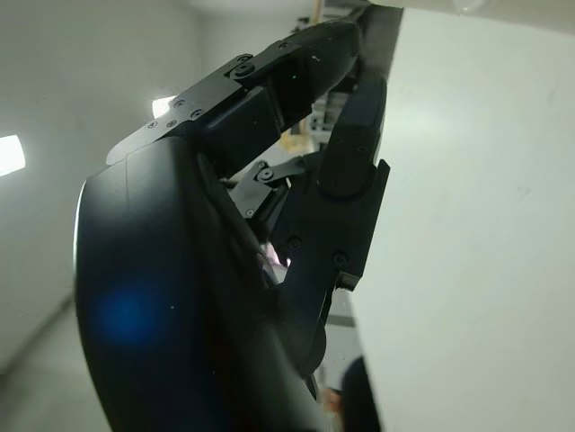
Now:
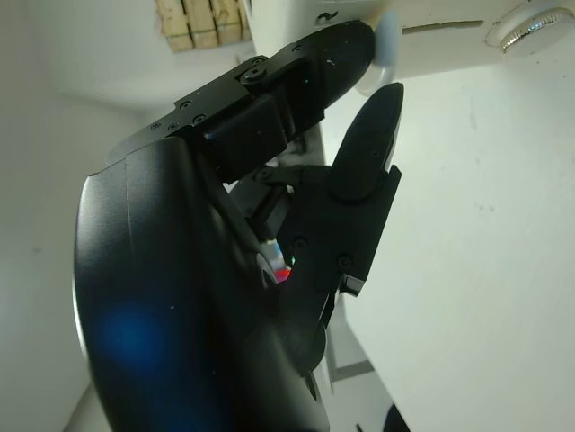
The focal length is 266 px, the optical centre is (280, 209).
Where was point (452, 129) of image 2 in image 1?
[527, 104]
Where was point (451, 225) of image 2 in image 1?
[482, 203]
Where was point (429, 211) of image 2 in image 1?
[466, 186]
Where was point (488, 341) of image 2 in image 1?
[468, 316]
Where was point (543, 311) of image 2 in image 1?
[534, 300]
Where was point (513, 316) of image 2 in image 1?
[503, 298]
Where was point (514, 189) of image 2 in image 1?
[561, 179]
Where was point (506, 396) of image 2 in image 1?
[464, 366]
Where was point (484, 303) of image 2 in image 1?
[481, 282]
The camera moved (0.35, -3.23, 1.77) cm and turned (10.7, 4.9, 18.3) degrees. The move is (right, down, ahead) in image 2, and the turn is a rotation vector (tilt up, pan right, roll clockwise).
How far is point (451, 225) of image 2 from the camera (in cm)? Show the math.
In image 1: (482, 203)
Lens distortion: small
Corrected for the turn = (482, 203) rotated by (-10.7, -4.9, -18.3) degrees = (444, 195)
Parallax in y = 195 - 225 = -30 px
Pixels from centre = 195 - 209 = -14 px
Depth = (focal length * move down - pixels from centre * move ahead) / parallax = (266 * (-3.23) - (-14) * 1.77) / (-30) = (-859.18 - (-24.78)) / (-30) = -834.4 / (-30) = 27.8 cm
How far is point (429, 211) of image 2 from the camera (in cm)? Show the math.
In image 1: (466, 186)
Lens distortion: small
Corrected for the turn = (466, 186) rotated by (-10.7, -4.9, -18.3) degrees = (424, 185)
Parallax in y = 185 - 211 = -26 px
Pixels from centre = 185 - 209 = -24 px
Depth = (focal length * move down - pixels from centre * move ahead) / parallax = (266 * (-3.23) - (-24) * 1.77) / (-26) = (-859.18 - (-42.48)) / (-26) = -816.7 / (-26) = 31.4 cm
